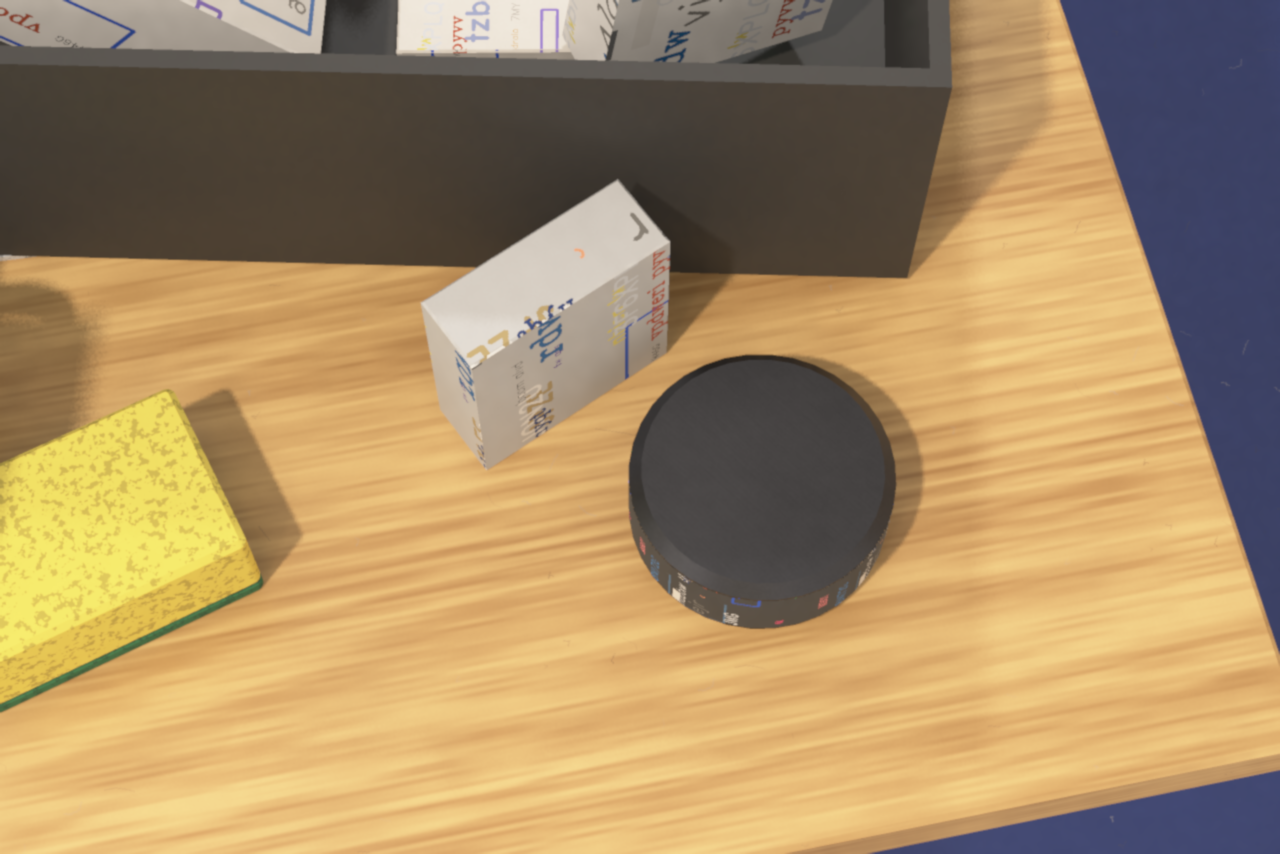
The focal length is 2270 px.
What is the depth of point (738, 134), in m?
0.699
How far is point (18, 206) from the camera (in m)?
0.752
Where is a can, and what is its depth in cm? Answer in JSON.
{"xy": [760, 490], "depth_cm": 71.3}
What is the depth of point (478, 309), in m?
0.690
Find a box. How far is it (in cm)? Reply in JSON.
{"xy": [550, 323], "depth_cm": 69.2}
